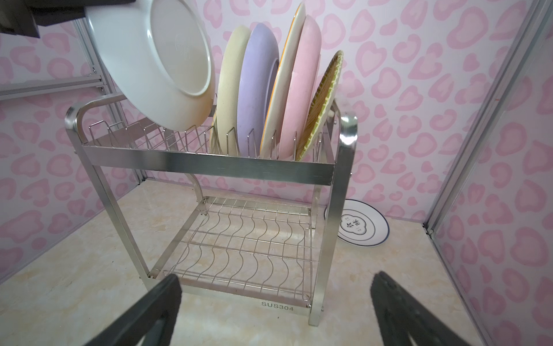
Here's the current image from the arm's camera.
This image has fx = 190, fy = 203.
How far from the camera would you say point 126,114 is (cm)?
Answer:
78.8 cm
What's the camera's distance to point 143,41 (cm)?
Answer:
20.1 cm
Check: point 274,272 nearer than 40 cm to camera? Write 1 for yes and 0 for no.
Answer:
0
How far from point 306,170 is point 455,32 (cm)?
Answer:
52.4 cm
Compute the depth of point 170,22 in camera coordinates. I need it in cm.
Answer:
23.3 cm
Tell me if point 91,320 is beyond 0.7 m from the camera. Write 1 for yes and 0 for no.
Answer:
0
